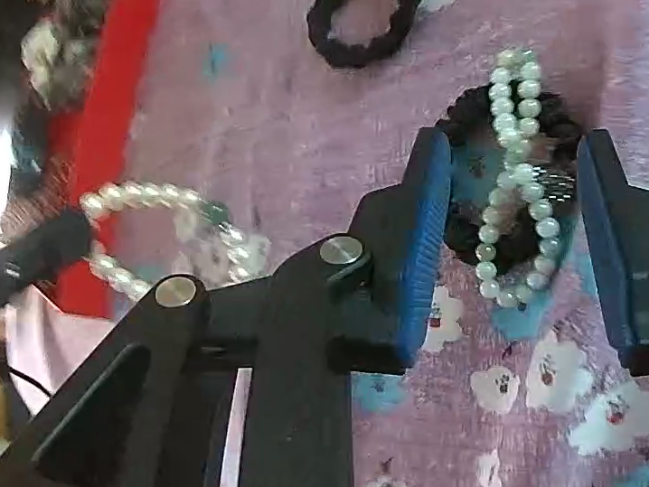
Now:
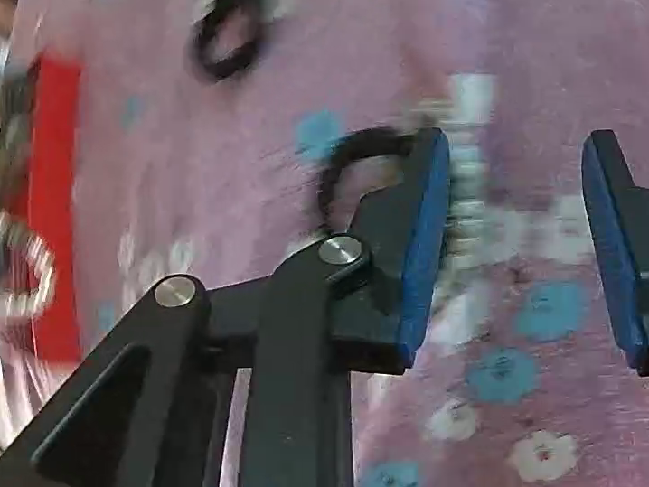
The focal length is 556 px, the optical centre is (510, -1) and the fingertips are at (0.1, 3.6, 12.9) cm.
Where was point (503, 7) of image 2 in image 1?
out of view
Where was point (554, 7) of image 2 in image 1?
out of view
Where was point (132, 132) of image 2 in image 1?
[215, 85]
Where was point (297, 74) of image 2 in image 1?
[450, 84]
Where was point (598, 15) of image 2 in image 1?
out of view
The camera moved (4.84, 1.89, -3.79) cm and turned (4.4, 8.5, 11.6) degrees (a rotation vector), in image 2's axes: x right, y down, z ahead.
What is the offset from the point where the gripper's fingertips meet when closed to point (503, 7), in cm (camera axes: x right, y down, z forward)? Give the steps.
Match in image 1: out of view, so can't triangulate
Depth ≈ 18.7 cm
Right of the camera = (x - centre x) · depth / focal length = (503 - 510) · 18.7 / 556 = -0.2 cm
Down from the camera = (y - centre y) · depth / focal length = (7 - (-1)) · 18.7 / 556 = 0.3 cm
From the fingertips = (right, down, depth) - fingertips = (-0.2, 0.3, 18.7) - (0.1, 3.6, 12.9) = (-0.3, -3.3, 5.8) cm
Between the fingers? no
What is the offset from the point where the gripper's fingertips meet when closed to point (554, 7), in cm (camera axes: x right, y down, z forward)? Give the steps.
Match in image 1: out of view, so can't triangulate
Depth ≈ 17.8 cm
Right of the camera = (x - centre x) · depth / focal length = (554 - 510) · 17.8 / 556 = 1.4 cm
Down from the camera = (y - centre y) · depth / focal length = (7 - (-1)) · 17.8 / 556 = 0.3 cm
From the fingertips = (right, down, depth) - fingertips = (1.4, 0.3, 17.8) - (0.1, 3.6, 12.9) = (1.3, -3.3, 4.9) cm
Between the fingers? no
